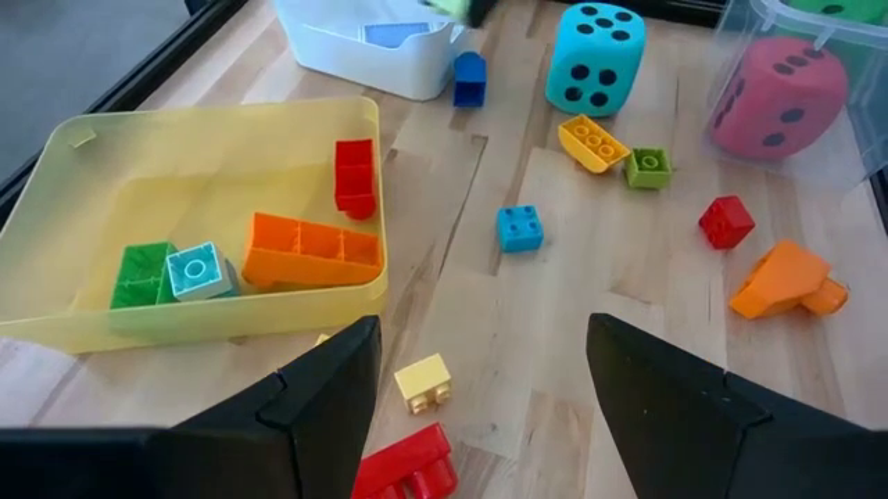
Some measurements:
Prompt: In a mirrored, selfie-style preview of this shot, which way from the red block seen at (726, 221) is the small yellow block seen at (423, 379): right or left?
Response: right

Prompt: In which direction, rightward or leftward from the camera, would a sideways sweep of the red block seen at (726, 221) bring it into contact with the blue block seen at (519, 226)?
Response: leftward

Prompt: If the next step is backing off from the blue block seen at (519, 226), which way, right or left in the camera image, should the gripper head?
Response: left

